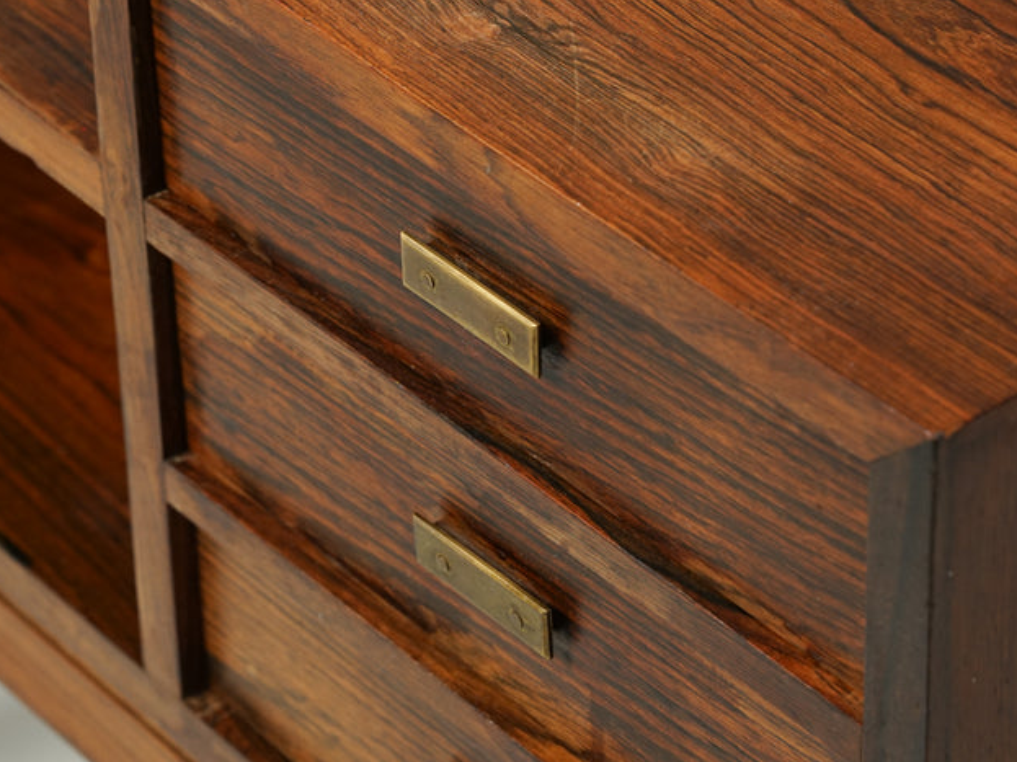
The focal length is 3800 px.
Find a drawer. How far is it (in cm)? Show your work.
Location: (601, 307)
Edges: (157, 38), (861, 581)
Apparent size = sqrt((861 - 157)**2 + (581 - 38)**2) = 889 px
Real size ~ 22.9 cm
Depth = focal length * real size / apparent size = 3800 * 22.9 / 889 = 97.9 cm
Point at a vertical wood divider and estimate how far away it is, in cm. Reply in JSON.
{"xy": [144, 296], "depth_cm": 111.5}
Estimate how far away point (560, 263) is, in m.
0.965
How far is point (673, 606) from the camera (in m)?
0.982
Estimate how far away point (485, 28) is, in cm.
98.7
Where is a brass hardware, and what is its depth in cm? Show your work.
Location: (470, 304)
Edges: (399, 237), (537, 356)
Apparent size = sqrt((537 - 399)**2 + (356 - 237)**2) = 182 px
Real size ~ 4.8 cm
Depth = focal length * real size / apparent size = 3800 * 4.8 / 182 = 100.2 cm
